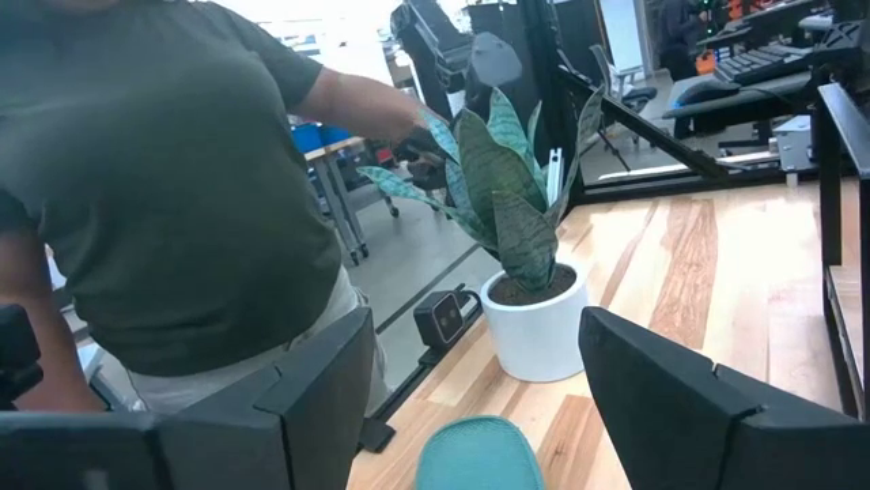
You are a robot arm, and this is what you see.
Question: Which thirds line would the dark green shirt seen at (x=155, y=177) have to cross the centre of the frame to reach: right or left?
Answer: right

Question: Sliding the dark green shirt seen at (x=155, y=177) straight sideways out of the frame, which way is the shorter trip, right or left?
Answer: left

